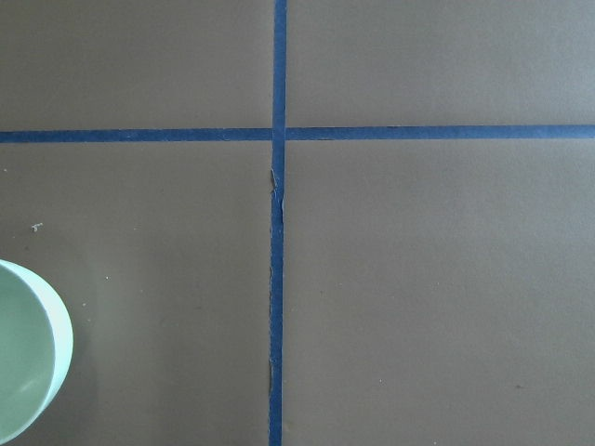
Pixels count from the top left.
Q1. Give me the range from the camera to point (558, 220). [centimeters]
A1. 32.5 centimeters

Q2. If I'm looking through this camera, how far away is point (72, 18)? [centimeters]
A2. 35.3 centimeters

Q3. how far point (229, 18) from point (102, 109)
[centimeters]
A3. 12.6 centimeters

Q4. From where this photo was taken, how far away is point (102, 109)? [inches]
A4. 13.8 inches

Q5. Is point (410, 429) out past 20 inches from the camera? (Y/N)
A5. N

